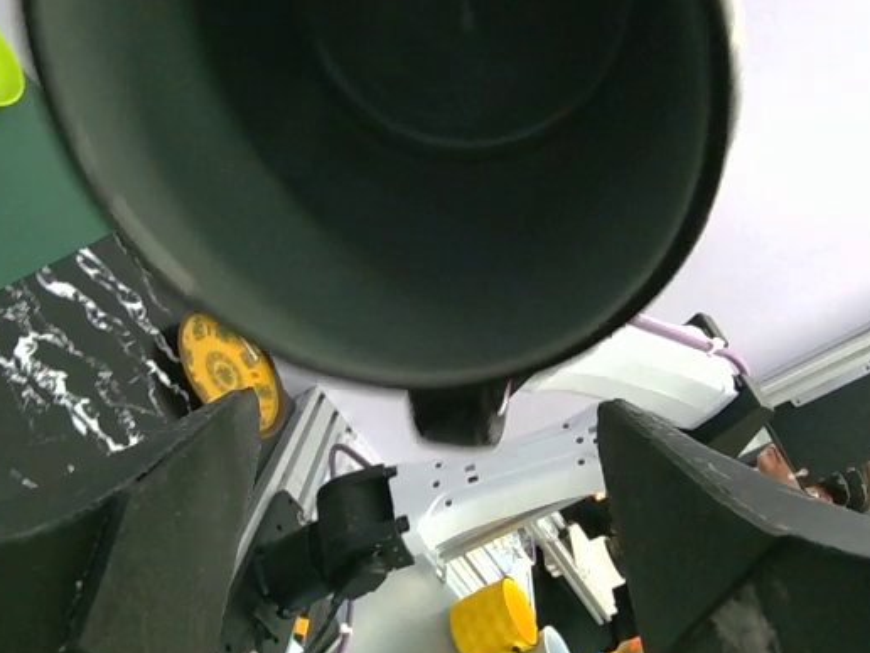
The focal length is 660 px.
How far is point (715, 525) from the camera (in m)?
0.085
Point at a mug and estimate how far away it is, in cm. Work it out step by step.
Location: (494, 626)
Endpoints: (454, 638), (531, 608)
Size in pixels = √((531 - 454)² + (638 - 608)²) = 83 px
Physical size ≈ 10.4 cm
Distance from the camera = focal length × physical size / size in pixels = 660 × 10.4 / 83 = 82.7 cm
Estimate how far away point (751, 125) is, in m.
0.702
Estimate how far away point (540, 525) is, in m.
1.364
